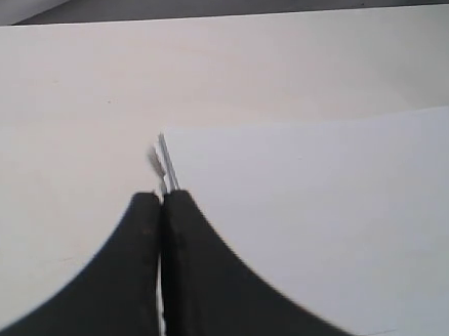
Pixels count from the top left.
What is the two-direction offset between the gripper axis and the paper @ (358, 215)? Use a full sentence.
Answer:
In the gripper frame, pointing the fingers straight at the paper @ (358, 215) calls for a shift of 14.9 cm right and 13.4 cm down.
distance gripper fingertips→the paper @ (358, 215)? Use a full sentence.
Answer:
The distance separating the paper @ (358, 215) from the fingertips is 30.4 cm.
